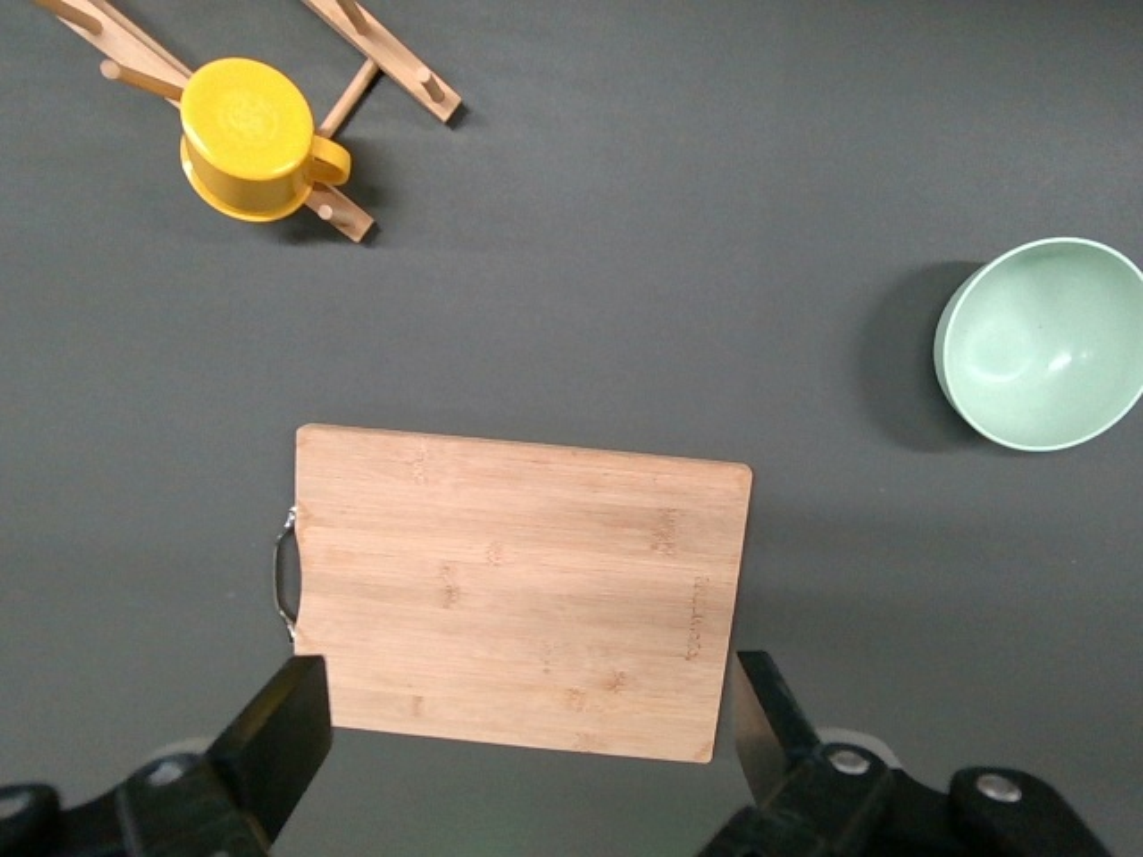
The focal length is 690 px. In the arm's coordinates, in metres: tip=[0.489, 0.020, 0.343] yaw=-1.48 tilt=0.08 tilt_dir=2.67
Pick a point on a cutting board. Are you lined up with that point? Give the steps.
Cutting board: pixel (506, 593)
Going straight down, the gripper lands at: (582, 451)
Offset right in the picture ≈ -0.058 m
Offset up in the picture ≈ -0.108 m
Picture right, in the arm's axes = (cos(yaw), sin(yaw)) = (cos(-1.48), sin(-1.48)) = (0.091, -0.996)
Picture up, in the arm's axes = (-sin(yaw), cos(yaw)) = (0.996, 0.091)
Move = offset right · picture right + offset up · picture up = -0.058 · (0.091, -0.996) + (-0.108) · (0.996, 0.091) = (-0.113, 0.048) m
Target = tip + move = (0.489, 0.020) + (-0.113, 0.048) = (0.376, 0.068) m
Length of the move = √((-0.113)² + 0.048²) = 0.123 m
Lined up (within 0.02 m)? 0.123 ≥ 0.02, so no
